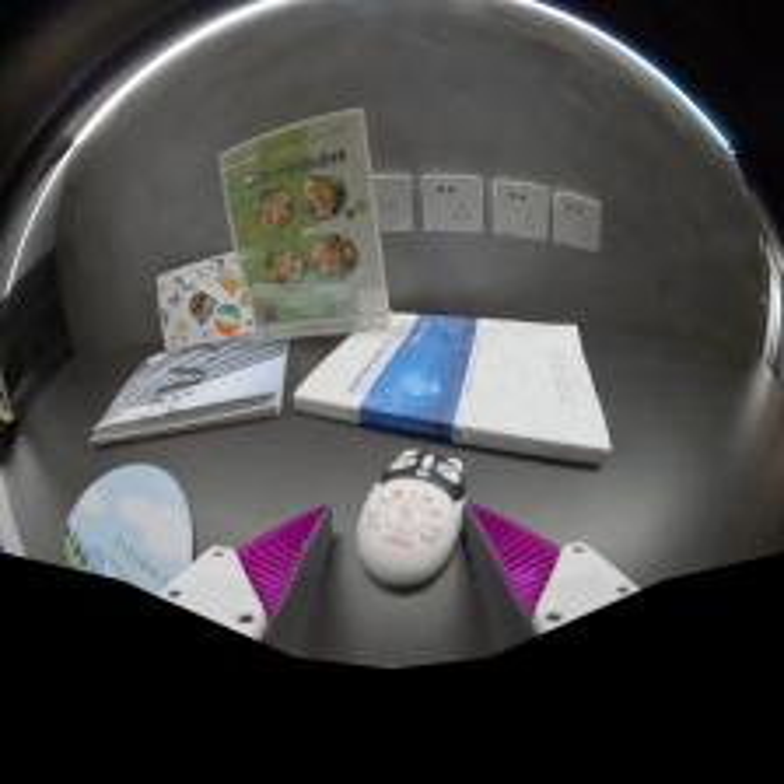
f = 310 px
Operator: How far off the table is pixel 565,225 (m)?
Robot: approximately 0.177 metres
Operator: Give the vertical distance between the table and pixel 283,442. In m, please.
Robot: approximately 0.000 metres
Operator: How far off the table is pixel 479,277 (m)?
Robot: approximately 0.077 metres
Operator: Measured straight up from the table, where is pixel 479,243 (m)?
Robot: approximately 0.131 metres
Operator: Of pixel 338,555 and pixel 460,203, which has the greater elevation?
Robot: pixel 460,203
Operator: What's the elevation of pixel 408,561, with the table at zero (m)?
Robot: approximately 0.046 metres
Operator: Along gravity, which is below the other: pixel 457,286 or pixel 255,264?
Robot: pixel 457,286
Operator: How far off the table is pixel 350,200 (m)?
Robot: approximately 0.199 metres
